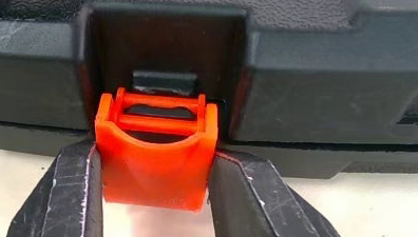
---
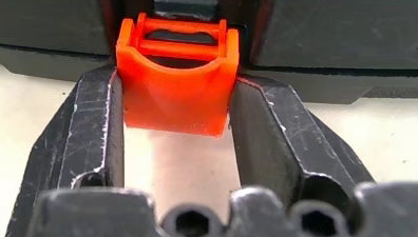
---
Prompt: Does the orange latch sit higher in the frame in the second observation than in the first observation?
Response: yes

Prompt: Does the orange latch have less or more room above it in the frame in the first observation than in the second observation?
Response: more

